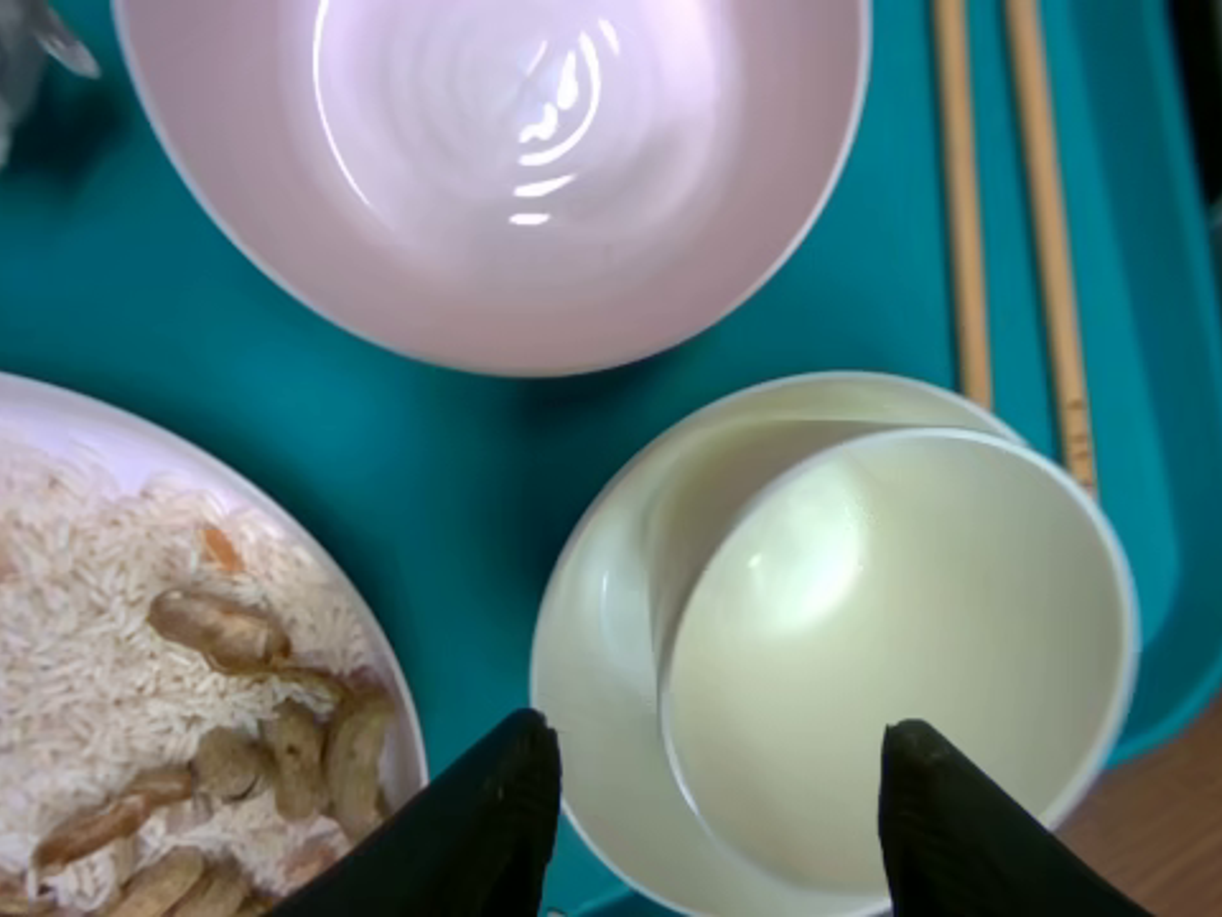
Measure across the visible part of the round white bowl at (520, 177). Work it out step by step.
Real span ≈ 10.5 cm
Opposite edges: (189, 187), (831, 187)
Span in the image = 831 - 189 = 642 px
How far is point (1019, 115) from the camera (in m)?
0.206
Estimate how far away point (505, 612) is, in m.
0.198
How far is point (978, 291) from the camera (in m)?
0.207
